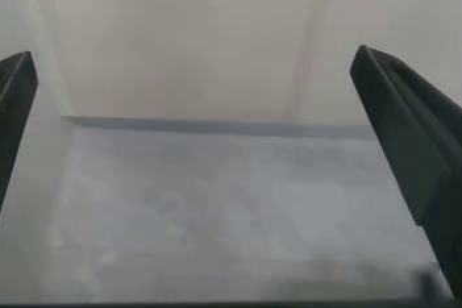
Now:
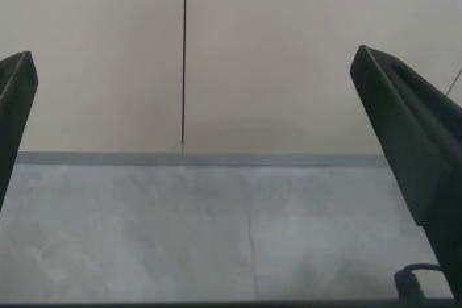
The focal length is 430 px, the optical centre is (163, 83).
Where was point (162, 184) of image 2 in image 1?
[258, 153]
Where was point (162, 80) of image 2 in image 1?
[283, 58]
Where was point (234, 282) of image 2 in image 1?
[334, 242]
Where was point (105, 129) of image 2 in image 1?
[218, 101]
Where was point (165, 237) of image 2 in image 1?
[265, 201]
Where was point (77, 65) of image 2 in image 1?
[207, 42]
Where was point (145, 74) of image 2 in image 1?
[269, 51]
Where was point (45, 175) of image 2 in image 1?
[148, 142]
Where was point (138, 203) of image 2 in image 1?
[238, 169]
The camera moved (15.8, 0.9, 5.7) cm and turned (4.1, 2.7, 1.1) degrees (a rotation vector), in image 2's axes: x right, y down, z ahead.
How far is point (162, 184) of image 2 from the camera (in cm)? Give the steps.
Match in image 1: (258, 153)
Lens distortion: small
Corrected for the turn = (258, 153) rotated by (-4.1, -2.7, -1.1) degrees = (240, 183)
Disparity in x = 240 - 162 = 78 px
Pixels from centre = 240 - 163 = 77 px
Depth = (focal length × move right - pixels from centre × move ahead) / disparity = (430 × 15.8 - 77 × 5.7) / 78 = (6794 - 438.9) / 78 = 6355.1 / 78 = 81.5 cm
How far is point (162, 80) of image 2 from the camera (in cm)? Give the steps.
Match in image 1: (283, 58)
Lens distortion: small
Corrected for the turn = (283, 58) rotated by (-4.1, -2.7, -1.1) degrees = (261, 87)
Disparity in x = 261 - 162 = 99 px
Pixels from centre = 261 - 163 = 98 px
Depth = (focal length × move right - pixels from centre × move ahead) / disparity = (430 × 15.8 - 98 × 5.7) / 99 = (6794 - 558.6) / 99 = 6235.4 / 99 = 63.0 cm
